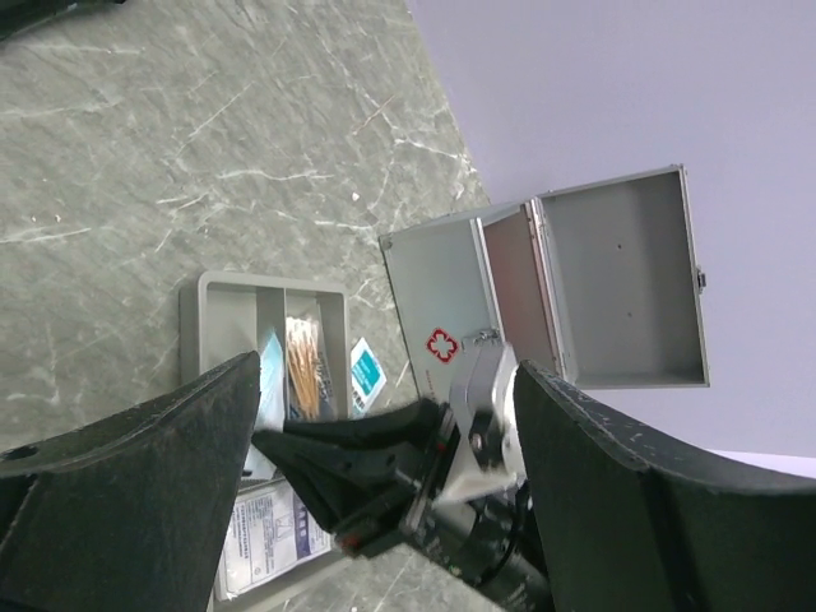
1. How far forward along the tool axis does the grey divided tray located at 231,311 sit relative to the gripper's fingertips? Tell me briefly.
Roughly 6.1 inches.
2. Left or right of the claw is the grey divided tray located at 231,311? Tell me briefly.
The grey divided tray located at 231,311? left.
